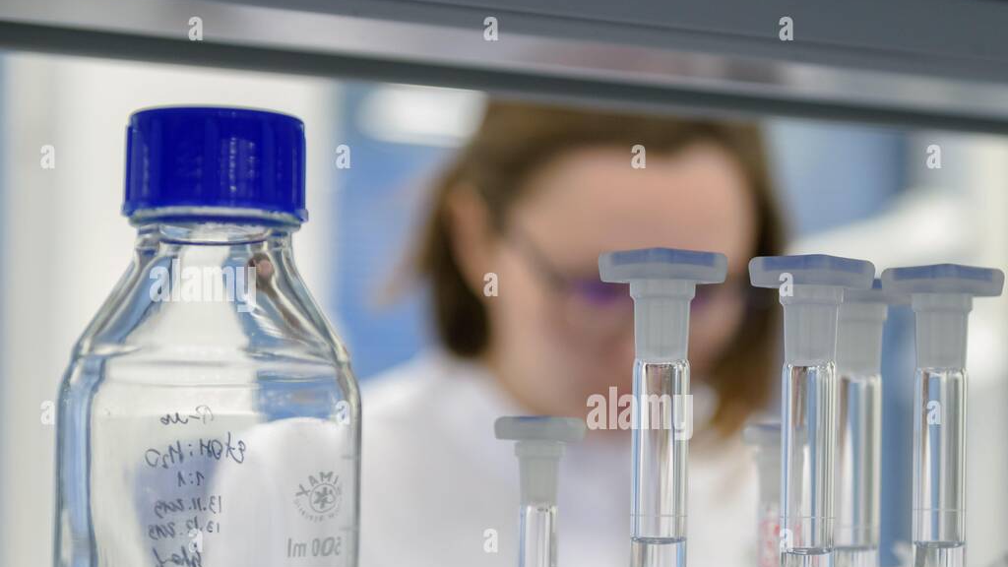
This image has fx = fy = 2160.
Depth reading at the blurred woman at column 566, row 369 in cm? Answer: 157
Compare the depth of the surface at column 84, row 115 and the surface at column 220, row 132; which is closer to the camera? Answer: surface at column 220, row 132
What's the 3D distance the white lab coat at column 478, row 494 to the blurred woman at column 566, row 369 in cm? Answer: 11
